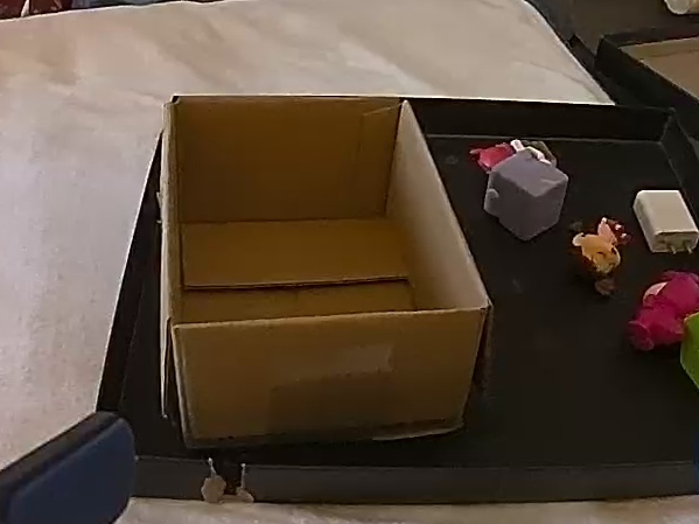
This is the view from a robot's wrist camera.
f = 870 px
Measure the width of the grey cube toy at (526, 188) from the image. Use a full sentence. From the image, the width of the grey cube toy at (526, 188) is estimated at 5.9 centimetres.
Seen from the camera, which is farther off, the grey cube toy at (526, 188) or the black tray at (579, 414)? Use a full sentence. Depth comparison of the grey cube toy at (526, 188) and the black tray at (579, 414): the farther is the grey cube toy.
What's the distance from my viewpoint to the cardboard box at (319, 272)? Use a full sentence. From the lens, the cardboard box at (319, 272) is about 55.0 centimetres away.
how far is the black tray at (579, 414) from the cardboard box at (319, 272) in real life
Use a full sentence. The distance from the cardboard box at (319, 272) to the black tray at (579, 414) is 18.5 centimetres.
